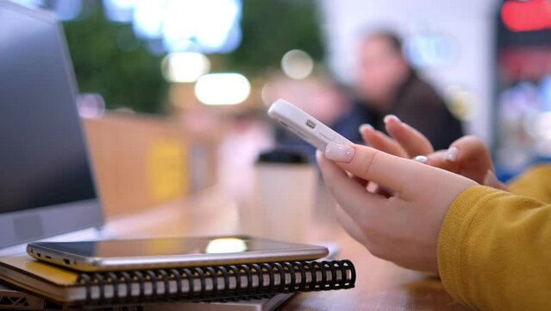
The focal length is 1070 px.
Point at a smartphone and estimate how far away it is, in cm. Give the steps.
Location: (172, 251)
Edge pixels: (29, 254), (327, 249)
Apparent size = √((327 − 29)² + (254 − 249)²) = 298 px
Physical size ≈ 14.9 cm
Depth = focal length × physical size / apparent size = 1070 × 14.9 / 298 = 53.5 cm
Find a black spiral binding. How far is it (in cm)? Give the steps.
Location: (216, 281)
Edge pixels: (86, 288), (355, 273)
Apparent size = √((355 − 86)² + (288 − 273)²) = 269 px
Physical size ≈ 12.8 cm
Depth = focal length × physical size / apparent size = 1070 × 12.8 / 269 = 50.9 cm
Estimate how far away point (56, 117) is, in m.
0.693
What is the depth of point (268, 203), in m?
0.797
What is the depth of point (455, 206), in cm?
53.2
